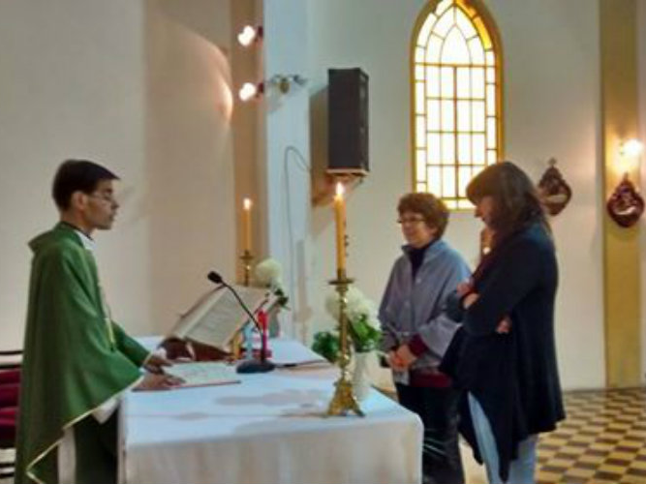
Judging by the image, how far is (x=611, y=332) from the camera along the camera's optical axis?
20.1ft

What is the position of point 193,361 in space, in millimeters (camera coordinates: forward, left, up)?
(2854, 497, -458)

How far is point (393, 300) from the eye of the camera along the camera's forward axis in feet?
10.2

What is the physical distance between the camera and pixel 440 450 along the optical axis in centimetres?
291

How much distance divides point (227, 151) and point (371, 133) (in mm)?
1153

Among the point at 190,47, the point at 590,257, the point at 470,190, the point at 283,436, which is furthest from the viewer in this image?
the point at 590,257

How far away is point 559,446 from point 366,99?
108 inches

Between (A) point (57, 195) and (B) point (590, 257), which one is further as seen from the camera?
(B) point (590, 257)

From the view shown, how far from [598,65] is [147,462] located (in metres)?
5.44

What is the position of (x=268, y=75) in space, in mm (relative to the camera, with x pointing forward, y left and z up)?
(5016, 365, 1117)

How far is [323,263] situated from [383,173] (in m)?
0.83

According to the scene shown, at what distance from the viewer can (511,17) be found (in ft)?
19.5

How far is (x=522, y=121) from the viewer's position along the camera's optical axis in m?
5.99

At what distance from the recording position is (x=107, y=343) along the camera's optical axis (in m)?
2.09

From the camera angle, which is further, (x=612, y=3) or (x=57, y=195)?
(x=612, y=3)

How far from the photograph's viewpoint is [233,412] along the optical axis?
2.10 m

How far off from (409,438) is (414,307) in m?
1.00

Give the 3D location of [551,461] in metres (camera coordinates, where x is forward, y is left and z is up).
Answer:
(4.23, -1.30, -1.25)

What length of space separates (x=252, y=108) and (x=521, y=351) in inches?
133

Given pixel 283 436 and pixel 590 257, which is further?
pixel 590 257

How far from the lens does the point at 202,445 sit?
73.9 inches

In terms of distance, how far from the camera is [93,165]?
2268 millimetres

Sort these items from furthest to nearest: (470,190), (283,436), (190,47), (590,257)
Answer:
(590,257) > (190,47) > (470,190) > (283,436)
